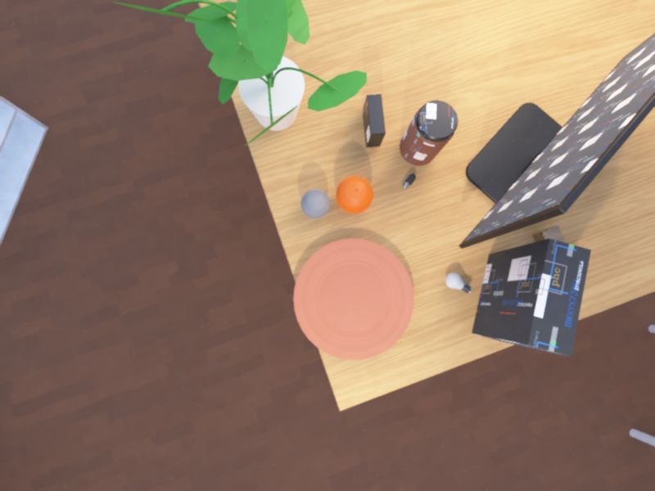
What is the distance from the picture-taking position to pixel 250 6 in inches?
18.76

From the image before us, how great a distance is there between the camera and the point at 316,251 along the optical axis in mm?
809

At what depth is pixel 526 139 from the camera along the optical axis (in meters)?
0.867

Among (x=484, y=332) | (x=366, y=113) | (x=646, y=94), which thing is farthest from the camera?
(x=366, y=113)

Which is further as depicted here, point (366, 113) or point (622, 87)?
point (366, 113)

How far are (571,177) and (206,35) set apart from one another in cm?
49.2

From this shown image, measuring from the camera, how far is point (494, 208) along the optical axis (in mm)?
752

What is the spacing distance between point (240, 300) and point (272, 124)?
0.997 meters

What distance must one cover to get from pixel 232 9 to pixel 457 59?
531 millimetres

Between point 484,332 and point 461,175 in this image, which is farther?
point 461,175

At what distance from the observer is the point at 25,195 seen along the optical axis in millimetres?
1529

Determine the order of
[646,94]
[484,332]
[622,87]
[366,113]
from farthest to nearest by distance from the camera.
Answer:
1. [366,113]
2. [484,332]
3. [622,87]
4. [646,94]

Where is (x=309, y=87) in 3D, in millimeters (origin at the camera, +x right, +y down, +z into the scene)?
(-38, -328, 874)

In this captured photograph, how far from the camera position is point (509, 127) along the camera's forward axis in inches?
34.21

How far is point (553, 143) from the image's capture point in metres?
0.752

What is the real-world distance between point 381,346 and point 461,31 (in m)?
0.684

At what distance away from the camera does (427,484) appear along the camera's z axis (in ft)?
4.770

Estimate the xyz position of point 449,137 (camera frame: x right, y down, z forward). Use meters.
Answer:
(0.210, -0.187, 0.727)

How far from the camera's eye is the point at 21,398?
1439 mm

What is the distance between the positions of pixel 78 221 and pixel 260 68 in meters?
1.231

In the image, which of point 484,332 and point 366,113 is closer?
point 484,332

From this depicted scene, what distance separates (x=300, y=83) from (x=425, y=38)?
32.6 cm

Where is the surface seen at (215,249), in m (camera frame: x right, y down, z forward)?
(-0.405, 0.013, 1.530)
